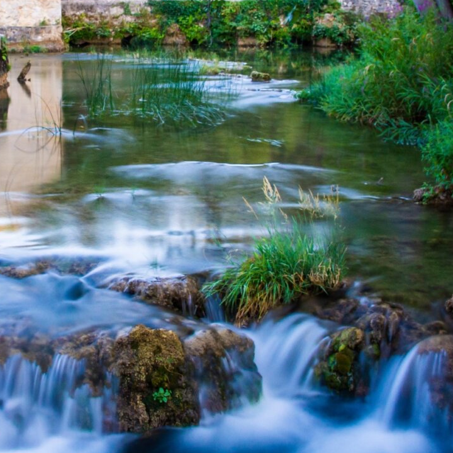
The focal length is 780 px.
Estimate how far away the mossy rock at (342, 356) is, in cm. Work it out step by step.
Opposite edges: (346, 327), (346, 393)
True span: about 35.6 cm
Span in the image = 393 - 327 = 66 px
Depth = focal length * true span / span in the image = 780 * 35.6 / 66 = 420.7 cm
